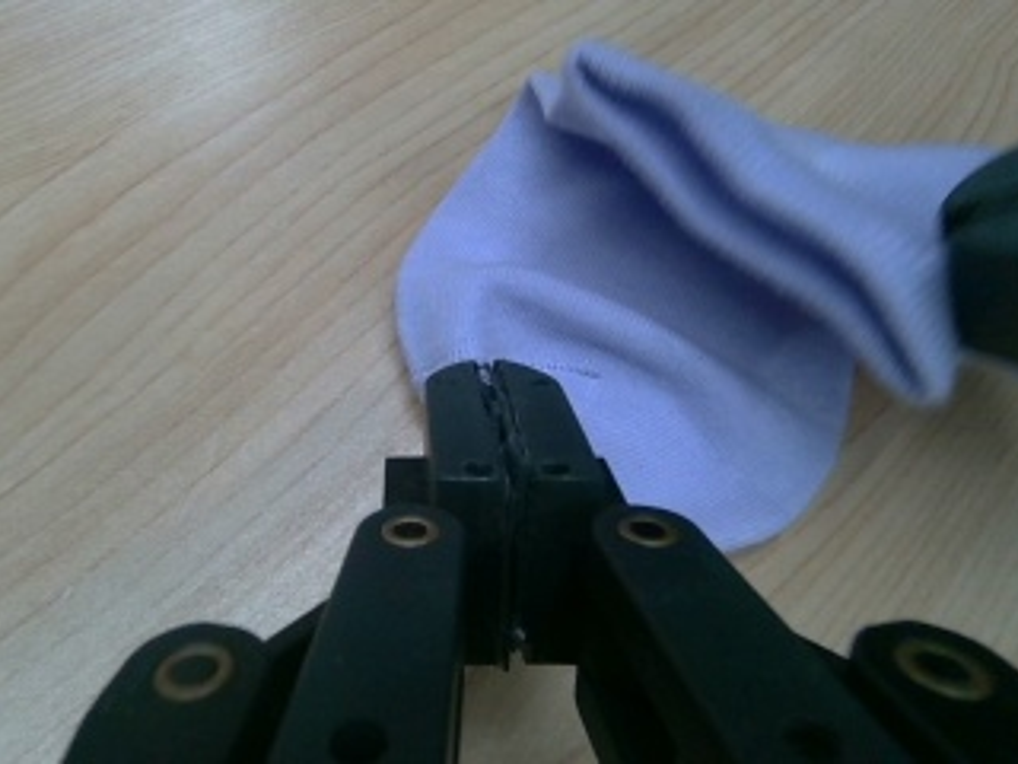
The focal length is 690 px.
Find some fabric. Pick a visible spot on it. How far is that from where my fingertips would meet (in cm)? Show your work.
Where the fingertips would meet: at (472, 428), depth ≈ 11.4 cm
Fabric: at (679, 249), depth ≈ 11.9 cm
Forward = object depth - fingertip depth = 11.9 - 11.4 = 0.5 cm
Right of the fingertips ≈ 3.6 cm
Down from the fingertips ≈ -3.0 cm
Distance = √(forward² + right² + down²) = √(0.5² + 3.6² + (-3.0)²) = 4.7 cm
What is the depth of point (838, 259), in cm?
8.9
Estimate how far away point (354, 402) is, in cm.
11.7
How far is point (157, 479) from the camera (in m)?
0.108
